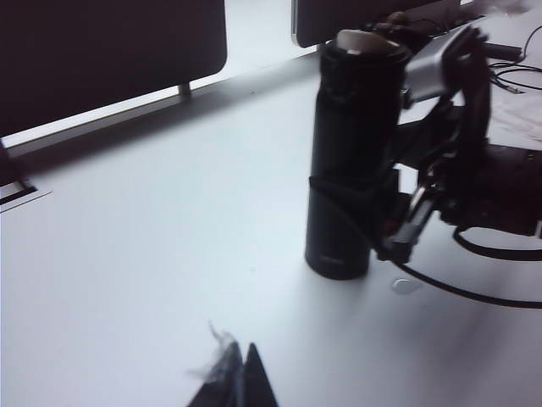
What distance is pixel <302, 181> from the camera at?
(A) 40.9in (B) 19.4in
B
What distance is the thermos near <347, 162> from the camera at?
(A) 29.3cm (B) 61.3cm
A
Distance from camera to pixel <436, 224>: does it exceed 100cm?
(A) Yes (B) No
B
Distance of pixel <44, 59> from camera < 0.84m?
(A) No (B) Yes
B
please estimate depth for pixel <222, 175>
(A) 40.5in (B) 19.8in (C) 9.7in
B
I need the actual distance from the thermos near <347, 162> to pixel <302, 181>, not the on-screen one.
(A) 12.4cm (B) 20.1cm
B
